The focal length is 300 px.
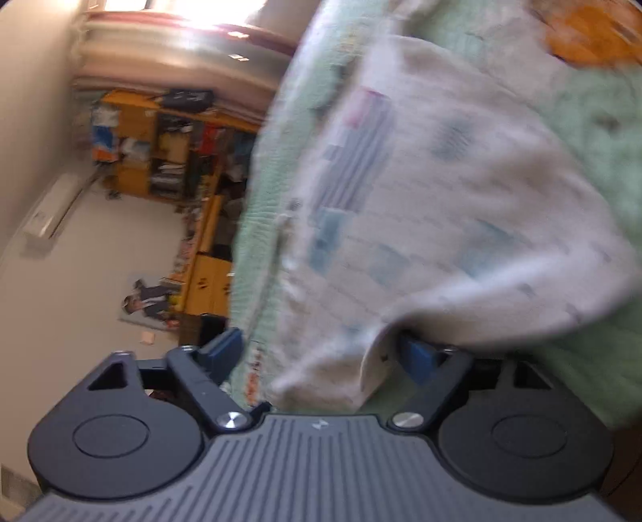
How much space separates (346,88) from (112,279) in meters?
2.400

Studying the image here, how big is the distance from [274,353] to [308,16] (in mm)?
2427

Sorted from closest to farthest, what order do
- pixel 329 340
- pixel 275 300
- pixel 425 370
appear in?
pixel 425 370 < pixel 329 340 < pixel 275 300

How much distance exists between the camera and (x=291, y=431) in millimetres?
55

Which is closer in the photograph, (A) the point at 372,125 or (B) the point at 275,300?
(A) the point at 372,125

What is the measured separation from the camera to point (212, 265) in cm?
178.3

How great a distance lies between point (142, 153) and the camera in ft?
7.103

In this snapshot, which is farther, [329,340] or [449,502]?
[329,340]

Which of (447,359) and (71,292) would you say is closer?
(447,359)

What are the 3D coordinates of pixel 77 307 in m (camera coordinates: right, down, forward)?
(-1.909, 0.362, 1.756)

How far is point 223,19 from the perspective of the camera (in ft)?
5.621

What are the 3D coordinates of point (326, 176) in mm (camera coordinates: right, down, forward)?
(7, -103, 356)

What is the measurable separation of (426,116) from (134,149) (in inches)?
107.17

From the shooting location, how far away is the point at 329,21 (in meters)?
0.753

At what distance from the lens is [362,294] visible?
22.0 cm

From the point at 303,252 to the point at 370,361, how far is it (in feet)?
0.774

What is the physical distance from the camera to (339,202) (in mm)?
298

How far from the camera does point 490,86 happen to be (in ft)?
0.415

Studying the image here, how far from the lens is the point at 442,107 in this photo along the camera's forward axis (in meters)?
0.166

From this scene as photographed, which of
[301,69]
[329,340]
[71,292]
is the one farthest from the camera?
[71,292]

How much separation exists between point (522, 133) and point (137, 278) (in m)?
2.538

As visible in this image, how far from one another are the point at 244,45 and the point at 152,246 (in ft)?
6.032

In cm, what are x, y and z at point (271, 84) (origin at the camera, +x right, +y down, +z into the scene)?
(-38.8, -139.4, 204.9)
